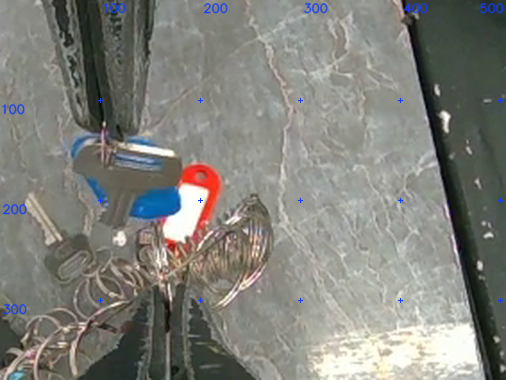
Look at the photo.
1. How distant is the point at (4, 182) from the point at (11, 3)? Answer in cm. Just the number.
11.5
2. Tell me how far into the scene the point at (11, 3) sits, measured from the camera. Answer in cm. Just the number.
39.2
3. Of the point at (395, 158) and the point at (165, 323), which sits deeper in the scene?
point at (395, 158)
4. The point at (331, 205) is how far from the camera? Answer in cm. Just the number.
32.6
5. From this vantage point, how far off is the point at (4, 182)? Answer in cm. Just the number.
34.0
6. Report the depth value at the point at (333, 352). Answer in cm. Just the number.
29.7
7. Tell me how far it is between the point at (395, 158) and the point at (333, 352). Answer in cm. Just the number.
9.6
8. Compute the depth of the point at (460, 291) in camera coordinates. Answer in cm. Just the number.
30.6
